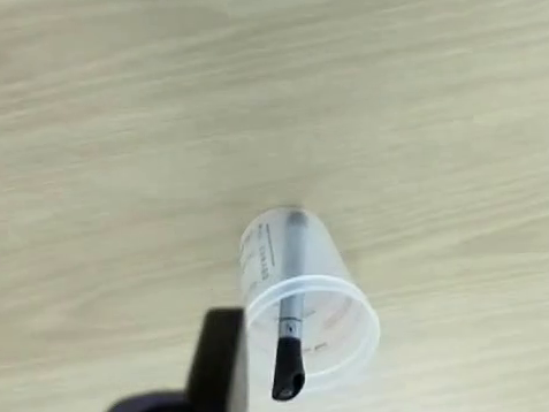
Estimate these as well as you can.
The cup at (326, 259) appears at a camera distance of 55.4 centimetres.
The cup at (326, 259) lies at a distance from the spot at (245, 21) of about 16.0 centimetres.
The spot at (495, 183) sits 62.7 centimetres from the camera.
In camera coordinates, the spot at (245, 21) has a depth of 53.3 centimetres.
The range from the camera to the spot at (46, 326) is 63.8 centimetres.
